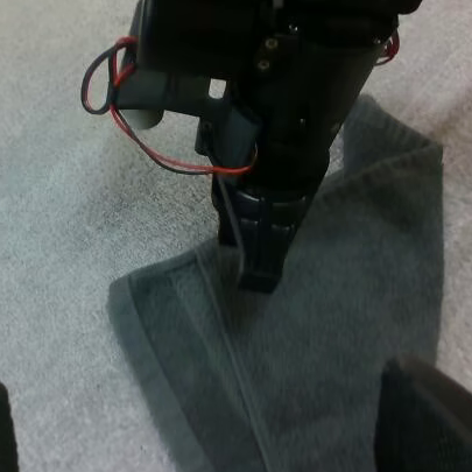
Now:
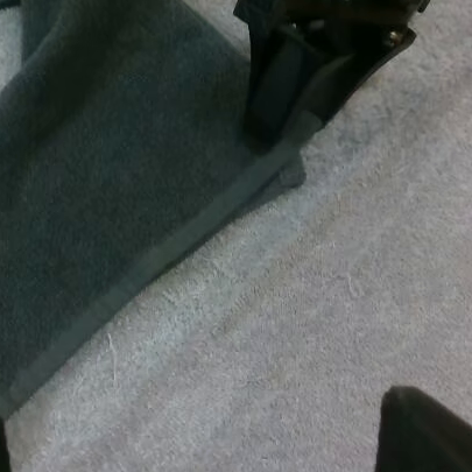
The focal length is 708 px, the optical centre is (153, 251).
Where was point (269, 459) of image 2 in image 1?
out of view
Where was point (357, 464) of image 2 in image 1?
out of view
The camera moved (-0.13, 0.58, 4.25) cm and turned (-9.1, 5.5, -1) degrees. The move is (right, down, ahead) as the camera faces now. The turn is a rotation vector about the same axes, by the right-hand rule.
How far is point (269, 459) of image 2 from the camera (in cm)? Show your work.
Match in image 1: out of view, so can't triangulate
Estimated depth ≈ 34.7 cm
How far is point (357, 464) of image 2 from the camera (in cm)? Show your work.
Match in image 1: out of view, so can't triangulate
Estimated depth ≈ 34.5 cm
